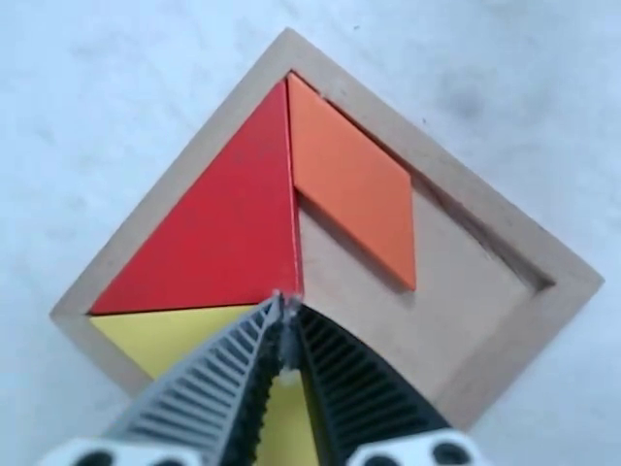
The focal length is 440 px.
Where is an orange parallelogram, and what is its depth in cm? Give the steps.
Position in the image: (354, 179)
Edges: (324, 212), (380, 149)
Apparent size = √((380 − 324)² + (212 − 149)²) = 84 px
Real size ≈ 2.3 cm
Distance from the camera = focal length × real size / apparent size = 440 × 2.3 / 84 = 12.0 cm
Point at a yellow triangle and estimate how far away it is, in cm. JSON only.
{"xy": [176, 335], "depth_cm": 12.8}
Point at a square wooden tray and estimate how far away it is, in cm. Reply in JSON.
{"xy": [543, 282], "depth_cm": 12.3}
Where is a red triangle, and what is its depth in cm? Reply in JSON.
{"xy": [224, 234], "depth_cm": 12.7}
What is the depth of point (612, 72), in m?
0.12
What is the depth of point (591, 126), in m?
0.12
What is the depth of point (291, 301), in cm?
12.2
